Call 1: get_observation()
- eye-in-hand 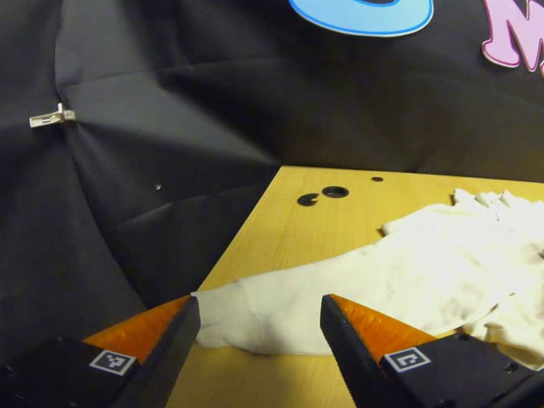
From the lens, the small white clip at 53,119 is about 0.33 metres away.
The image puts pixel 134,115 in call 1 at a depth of 0.45 metres.
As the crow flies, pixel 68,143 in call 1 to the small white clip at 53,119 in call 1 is 0.08 metres.
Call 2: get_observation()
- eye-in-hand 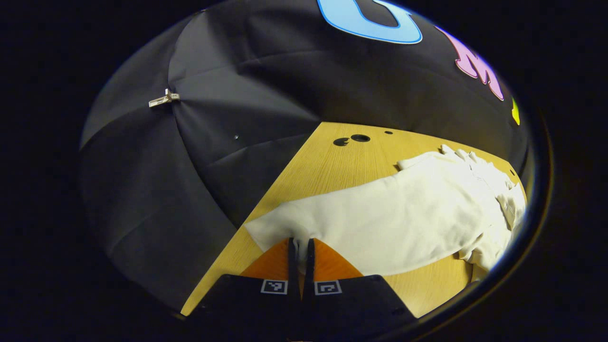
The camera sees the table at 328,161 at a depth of 0.30 metres.
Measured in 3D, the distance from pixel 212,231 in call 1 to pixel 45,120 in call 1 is 0.47 metres.
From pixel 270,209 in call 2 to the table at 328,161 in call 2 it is 0.16 metres.
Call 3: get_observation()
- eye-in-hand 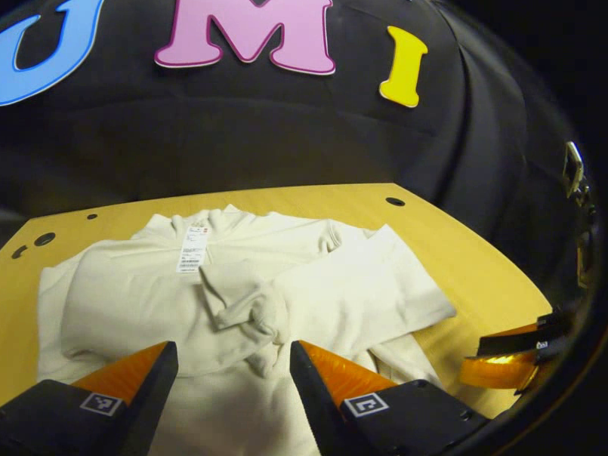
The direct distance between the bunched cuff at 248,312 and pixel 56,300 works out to 0.25 metres.
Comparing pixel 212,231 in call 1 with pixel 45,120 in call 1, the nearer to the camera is pixel 45,120 in call 1.
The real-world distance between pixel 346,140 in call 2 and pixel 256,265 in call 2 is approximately 0.37 metres.
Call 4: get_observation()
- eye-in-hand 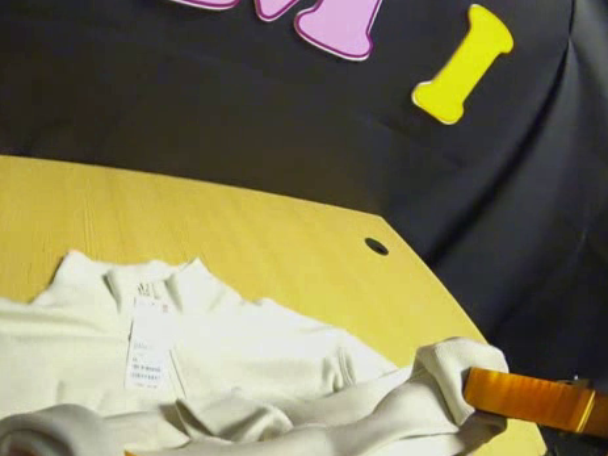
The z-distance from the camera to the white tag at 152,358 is 0.34 metres.
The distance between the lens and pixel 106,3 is 0.39 metres.
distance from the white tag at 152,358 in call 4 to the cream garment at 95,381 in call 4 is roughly 0.06 metres
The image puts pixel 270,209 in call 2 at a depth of 0.21 metres.
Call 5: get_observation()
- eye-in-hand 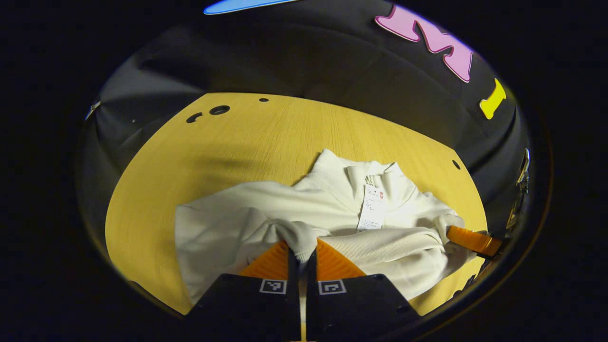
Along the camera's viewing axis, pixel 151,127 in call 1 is 0.48 metres out.
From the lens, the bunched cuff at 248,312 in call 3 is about 0.19 metres away.
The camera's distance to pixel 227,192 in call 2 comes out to 0.48 metres.
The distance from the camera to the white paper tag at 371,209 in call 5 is 0.19 metres.
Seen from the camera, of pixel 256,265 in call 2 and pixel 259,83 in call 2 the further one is pixel 259,83 in call 2.
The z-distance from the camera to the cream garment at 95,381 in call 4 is 0.29 metres.
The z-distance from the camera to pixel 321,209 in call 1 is 0.44 metres.
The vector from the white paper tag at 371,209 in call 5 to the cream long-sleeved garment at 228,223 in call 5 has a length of 0.19 metres.
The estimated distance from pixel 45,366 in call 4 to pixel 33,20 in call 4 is 0.44 metres.
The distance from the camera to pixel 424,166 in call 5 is 0.30 metres.
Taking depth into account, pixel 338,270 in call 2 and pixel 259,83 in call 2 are 0.52 metres apart.
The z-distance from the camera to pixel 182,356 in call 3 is 0.16 metres.
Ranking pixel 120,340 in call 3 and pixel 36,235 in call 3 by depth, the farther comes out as pixel 36,235 in call 3.
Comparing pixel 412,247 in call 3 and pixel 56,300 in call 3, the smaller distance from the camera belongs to pixel 56,300 in call 3.
